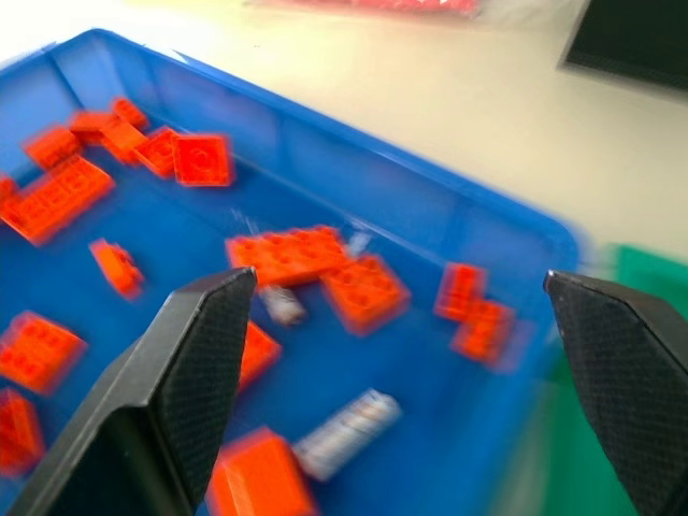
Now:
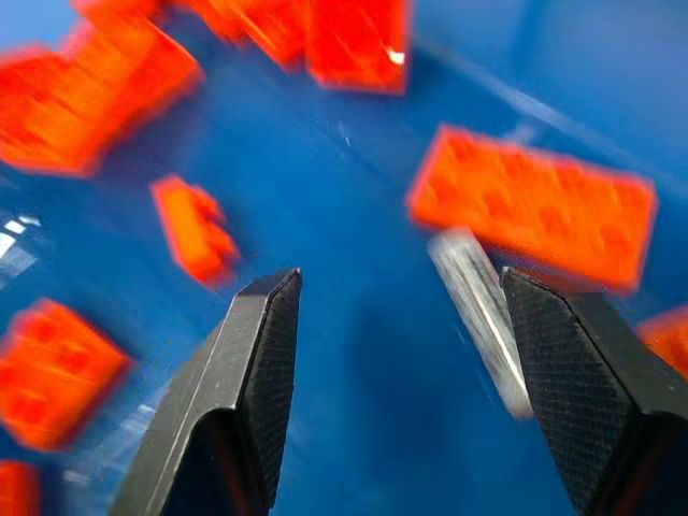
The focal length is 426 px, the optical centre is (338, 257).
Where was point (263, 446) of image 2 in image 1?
on the gripper
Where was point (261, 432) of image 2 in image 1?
on the gripper
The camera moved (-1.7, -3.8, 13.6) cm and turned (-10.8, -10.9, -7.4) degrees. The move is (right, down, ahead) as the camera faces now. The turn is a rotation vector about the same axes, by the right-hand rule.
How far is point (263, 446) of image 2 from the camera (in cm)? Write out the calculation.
In image 1: it moves with the camera, so can't triangulate
Estimated depth ≈ 6.7 cm
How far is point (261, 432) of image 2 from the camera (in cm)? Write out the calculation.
In image 1: it moves with the camera, so can't triangulate
Estimated depth ≈ 6.6 cm
